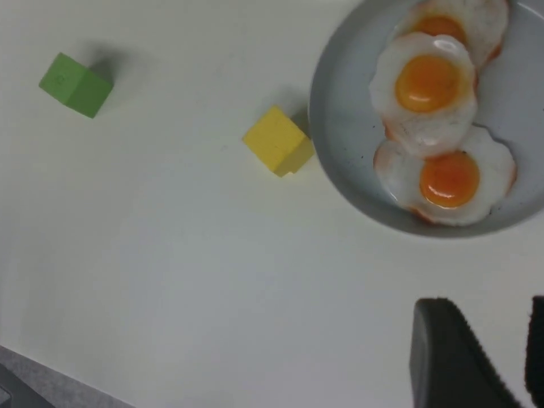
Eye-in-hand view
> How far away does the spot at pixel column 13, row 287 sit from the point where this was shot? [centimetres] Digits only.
46.2
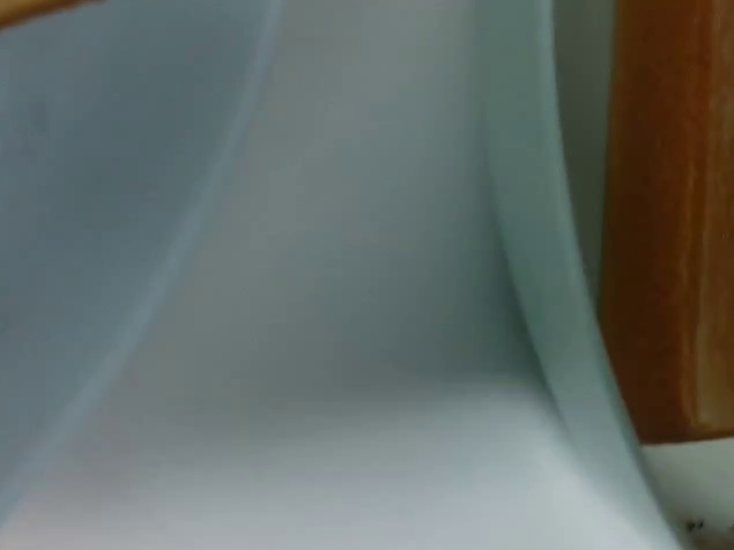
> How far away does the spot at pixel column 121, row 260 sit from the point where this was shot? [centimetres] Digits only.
10.2
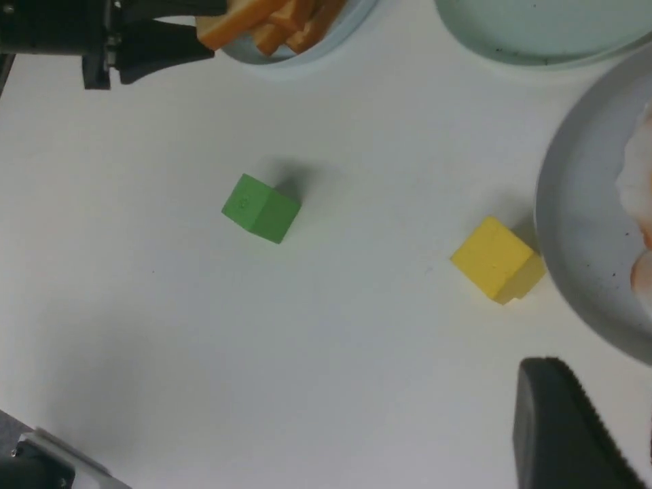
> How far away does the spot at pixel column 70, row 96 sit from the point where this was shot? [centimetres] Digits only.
72.5
